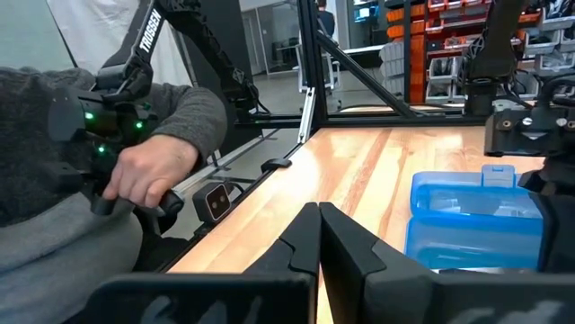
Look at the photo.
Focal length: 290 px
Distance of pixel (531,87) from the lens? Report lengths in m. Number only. 1.732
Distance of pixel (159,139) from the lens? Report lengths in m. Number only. 0.365
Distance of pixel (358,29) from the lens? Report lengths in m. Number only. 3.915
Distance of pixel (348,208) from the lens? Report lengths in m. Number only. 0.409
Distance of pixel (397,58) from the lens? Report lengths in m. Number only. 2.341
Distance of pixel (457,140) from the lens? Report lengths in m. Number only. 0.553
